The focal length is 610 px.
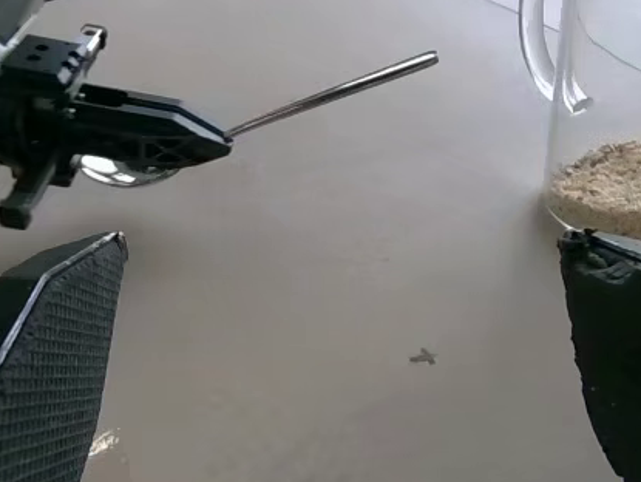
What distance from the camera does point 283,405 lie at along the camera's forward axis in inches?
8.58

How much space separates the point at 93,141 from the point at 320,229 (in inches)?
4.34

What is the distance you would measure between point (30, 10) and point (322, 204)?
15.3 cm

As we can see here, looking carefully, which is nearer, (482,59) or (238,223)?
(238,223)

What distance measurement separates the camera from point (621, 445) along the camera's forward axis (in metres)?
0.083

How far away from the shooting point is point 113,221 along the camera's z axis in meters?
0.309

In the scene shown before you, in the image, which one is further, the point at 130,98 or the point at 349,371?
the point at 130,98

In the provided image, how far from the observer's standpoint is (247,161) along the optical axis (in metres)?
0.333

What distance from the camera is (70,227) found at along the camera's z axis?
311mm

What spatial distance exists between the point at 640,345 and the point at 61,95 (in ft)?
0.792

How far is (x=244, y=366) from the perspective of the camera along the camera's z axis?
232 millimetres

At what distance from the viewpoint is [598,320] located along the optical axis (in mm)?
88

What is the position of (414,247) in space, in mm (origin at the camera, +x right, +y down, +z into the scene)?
(40, 3, 267)

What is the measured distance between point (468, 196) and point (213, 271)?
0.122 meters

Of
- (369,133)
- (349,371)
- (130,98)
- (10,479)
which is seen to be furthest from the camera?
(369,133)

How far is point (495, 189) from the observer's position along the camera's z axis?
289 millimetres

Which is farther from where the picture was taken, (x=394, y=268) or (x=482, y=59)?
(x=482, y=59)

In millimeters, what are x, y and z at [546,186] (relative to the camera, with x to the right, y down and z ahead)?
(98, -24, 272)

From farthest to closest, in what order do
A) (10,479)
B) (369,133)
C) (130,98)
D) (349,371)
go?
(369,133), (130,98), (349,371), (10,479)

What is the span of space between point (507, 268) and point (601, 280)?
0.170m

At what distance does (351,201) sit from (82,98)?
0.134 m

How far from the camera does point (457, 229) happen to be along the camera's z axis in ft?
0.894

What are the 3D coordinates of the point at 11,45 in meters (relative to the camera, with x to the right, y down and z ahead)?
(-0.134, -0.085, 0.252)
